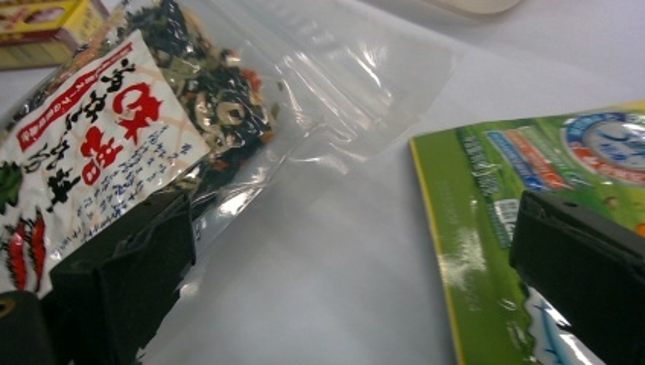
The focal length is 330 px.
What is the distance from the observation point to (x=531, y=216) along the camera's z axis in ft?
0.263

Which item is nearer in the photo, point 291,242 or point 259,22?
point 291,242

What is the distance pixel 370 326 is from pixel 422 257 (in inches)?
1.36

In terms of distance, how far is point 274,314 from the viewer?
0.436 ft

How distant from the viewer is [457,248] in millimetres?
119

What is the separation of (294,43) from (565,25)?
165 mm

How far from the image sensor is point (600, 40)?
0.606ft

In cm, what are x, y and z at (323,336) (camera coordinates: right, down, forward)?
(0.1, 5.9, 12.6)

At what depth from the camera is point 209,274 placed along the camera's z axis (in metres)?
0.145

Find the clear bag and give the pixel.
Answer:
[228,114]

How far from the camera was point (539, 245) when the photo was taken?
0.079 meters

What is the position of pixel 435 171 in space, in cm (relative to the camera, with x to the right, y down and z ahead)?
(4.8, -0.5, 13.9)

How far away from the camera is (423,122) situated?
17.2cm

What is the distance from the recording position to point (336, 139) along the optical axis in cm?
17.4

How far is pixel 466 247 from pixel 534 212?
41 mm

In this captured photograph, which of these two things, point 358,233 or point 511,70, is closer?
point 358,233

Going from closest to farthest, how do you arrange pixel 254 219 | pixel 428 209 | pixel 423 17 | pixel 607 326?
1. pixel 607 326
2. pixel 428 209
3. pixel 254 219
4. pixel 423 17

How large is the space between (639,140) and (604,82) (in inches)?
2.37
